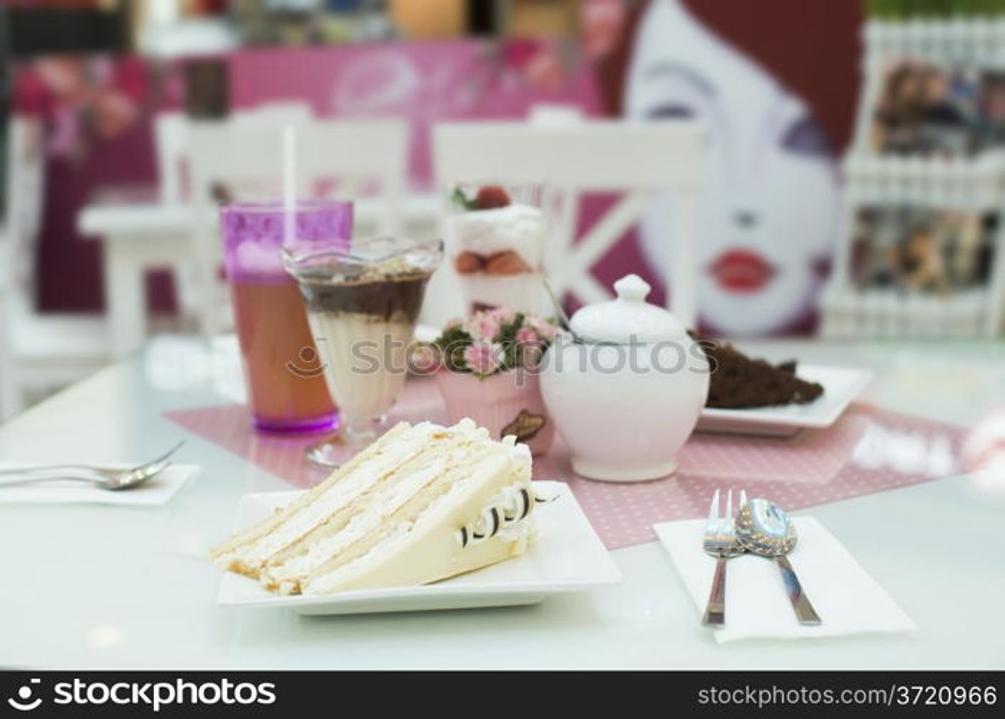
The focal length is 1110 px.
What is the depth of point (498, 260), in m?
1.229
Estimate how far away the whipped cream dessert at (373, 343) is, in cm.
102.9
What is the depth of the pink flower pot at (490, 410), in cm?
103.3
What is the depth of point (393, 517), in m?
0.755
